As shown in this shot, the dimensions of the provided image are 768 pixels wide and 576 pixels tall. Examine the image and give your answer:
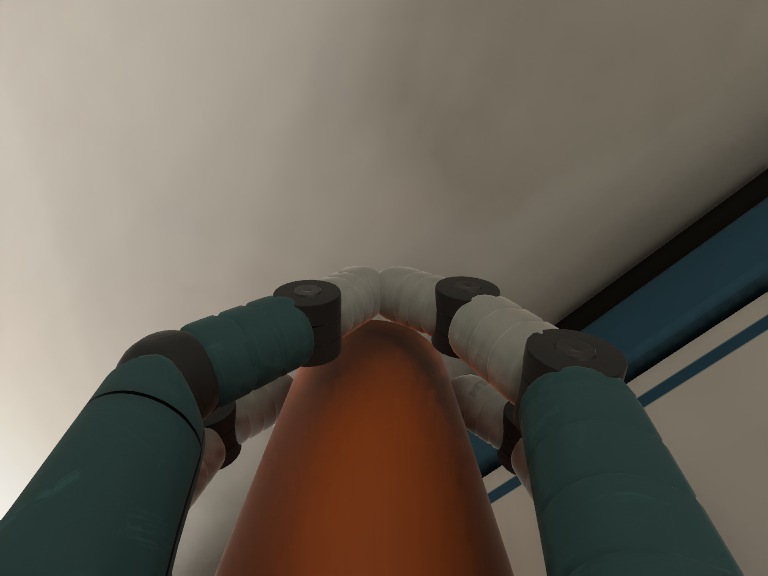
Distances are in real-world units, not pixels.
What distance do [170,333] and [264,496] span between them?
35 mm

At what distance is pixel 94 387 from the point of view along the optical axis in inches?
9.91

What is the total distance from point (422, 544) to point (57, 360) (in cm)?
26.1

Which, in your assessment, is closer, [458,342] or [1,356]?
[458,342]

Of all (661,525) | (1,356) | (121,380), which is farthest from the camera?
(1,356)

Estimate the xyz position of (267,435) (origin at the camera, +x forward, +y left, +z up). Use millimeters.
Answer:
(265, 71, -90)

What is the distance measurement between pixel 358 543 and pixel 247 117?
18.3 cm

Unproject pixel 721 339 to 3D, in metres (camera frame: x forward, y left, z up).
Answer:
(0.162, -0.126, -0.019)

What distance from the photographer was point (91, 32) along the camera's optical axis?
0.596ft

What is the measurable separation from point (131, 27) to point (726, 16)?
0.25 m

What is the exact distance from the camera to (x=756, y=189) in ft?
0.65

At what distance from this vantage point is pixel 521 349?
85 mm

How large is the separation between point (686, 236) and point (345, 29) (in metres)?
0.18

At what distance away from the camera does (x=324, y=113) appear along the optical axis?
194mm

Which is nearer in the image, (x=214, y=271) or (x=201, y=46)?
(x=201, y=46)

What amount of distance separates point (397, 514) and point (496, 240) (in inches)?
6.60

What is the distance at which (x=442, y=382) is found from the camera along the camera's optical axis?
0.12 metres

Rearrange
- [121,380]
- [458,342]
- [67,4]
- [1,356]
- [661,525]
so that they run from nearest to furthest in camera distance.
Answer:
[661,525] < [121,380] < [458,342] < [67,4] < [1,356]

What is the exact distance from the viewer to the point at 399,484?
0.08 m

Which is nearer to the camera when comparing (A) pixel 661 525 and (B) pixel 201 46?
(A) pixel 661 525

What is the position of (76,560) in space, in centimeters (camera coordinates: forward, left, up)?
(4.1, 2.9, -2.6)

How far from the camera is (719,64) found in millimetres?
186

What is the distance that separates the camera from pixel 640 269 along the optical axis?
0.21 metres
